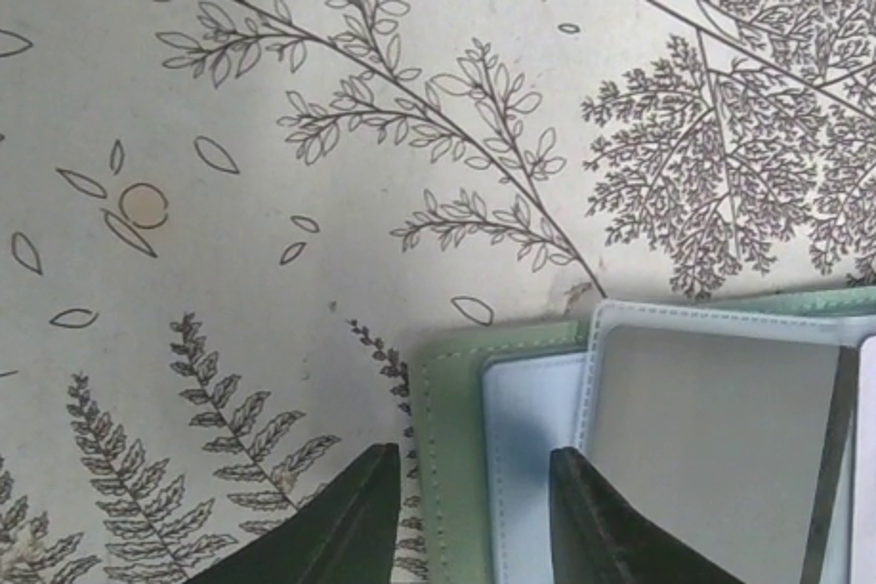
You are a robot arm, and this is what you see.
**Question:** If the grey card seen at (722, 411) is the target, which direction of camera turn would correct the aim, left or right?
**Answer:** right

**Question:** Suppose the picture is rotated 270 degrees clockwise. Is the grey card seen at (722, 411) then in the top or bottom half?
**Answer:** top

